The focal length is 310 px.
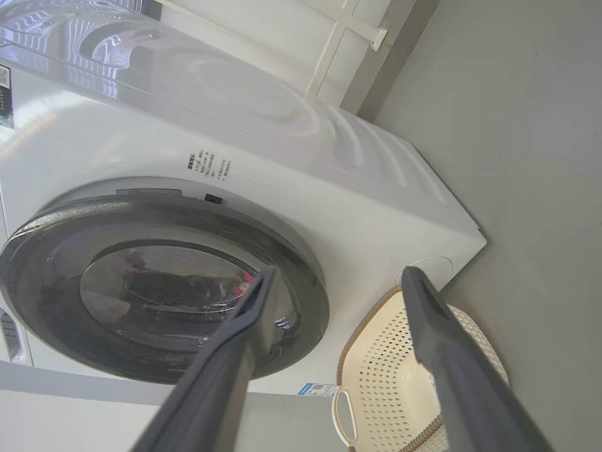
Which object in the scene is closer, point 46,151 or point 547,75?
point 46,151

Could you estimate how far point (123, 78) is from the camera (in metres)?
0.363

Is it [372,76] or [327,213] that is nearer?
[327,213]

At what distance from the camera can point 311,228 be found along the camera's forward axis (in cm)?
43.6

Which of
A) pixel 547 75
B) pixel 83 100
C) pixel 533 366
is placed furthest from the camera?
pixel 547 75

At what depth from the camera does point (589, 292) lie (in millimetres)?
348

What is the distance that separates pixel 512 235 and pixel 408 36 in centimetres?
74.4

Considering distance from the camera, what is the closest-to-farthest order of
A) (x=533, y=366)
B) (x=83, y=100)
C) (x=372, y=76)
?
(x=83, y=100)
(x=533, y=366)
(x=372, y=76)

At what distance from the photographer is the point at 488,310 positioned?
1.560 ft

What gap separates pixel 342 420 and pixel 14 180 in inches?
23.34

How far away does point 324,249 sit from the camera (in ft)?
1.523

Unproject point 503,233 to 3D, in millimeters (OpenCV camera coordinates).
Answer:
(342, 13, 487)

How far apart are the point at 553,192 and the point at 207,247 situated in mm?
502

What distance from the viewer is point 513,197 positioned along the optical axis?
48.5 cm

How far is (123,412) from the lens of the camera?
1575 millimetres

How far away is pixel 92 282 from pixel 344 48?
1026mm

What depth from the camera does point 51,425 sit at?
1.441 m

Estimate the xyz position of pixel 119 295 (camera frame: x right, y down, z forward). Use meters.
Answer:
(-0.322, 0.125, 0.575)

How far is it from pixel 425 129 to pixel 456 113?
0.102 metres

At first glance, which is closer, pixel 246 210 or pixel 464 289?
pixel 246 210

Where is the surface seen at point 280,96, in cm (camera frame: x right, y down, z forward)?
(-3.6, -23.5, 56.6)

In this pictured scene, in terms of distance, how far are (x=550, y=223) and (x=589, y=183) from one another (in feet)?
0.237

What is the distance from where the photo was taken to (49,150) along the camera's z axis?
34.7 cm
